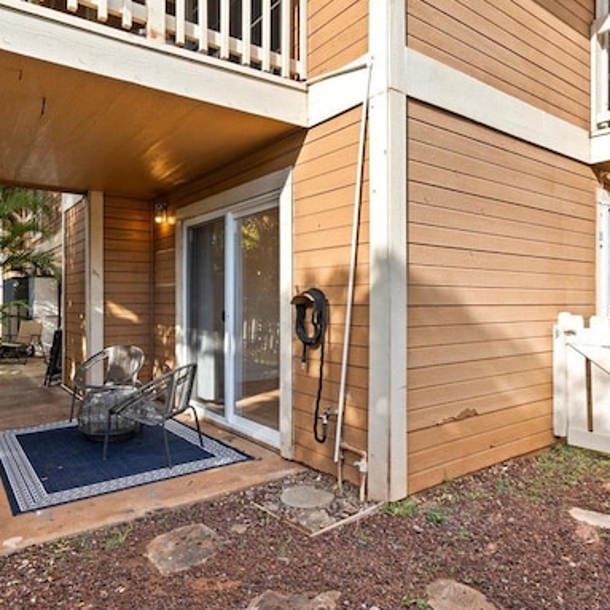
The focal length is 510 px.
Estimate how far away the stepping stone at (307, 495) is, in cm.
318.0
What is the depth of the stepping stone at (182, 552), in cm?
255.7
